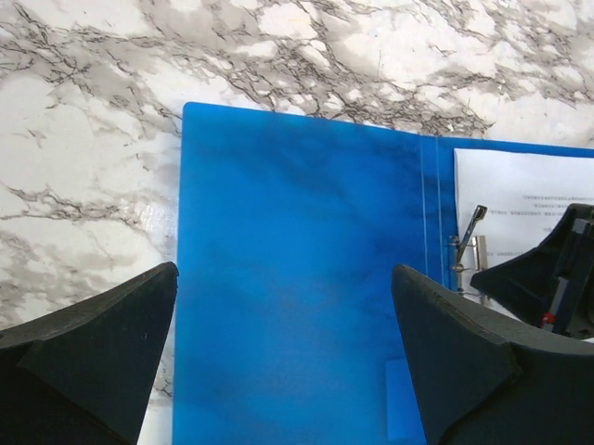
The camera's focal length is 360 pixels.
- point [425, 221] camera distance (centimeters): 36.7
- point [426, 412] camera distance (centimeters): 11.1
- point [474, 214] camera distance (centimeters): 37.6
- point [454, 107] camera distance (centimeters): 39.2
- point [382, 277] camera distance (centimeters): 35.1
